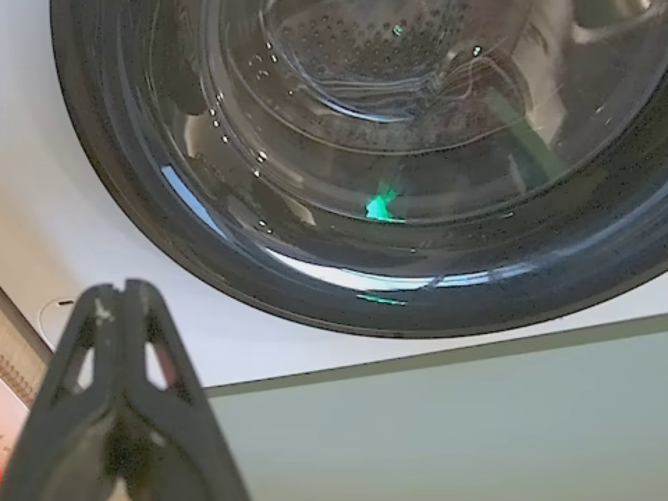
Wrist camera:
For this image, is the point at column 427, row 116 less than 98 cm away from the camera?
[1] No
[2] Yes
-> 2
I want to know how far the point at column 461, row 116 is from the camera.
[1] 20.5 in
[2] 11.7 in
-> 1
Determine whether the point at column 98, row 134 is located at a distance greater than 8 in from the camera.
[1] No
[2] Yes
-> 2
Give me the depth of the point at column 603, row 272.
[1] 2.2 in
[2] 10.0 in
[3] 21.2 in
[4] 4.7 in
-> 3
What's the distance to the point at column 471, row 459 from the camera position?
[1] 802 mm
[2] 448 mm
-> 1
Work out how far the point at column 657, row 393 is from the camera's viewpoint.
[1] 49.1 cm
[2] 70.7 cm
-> 2
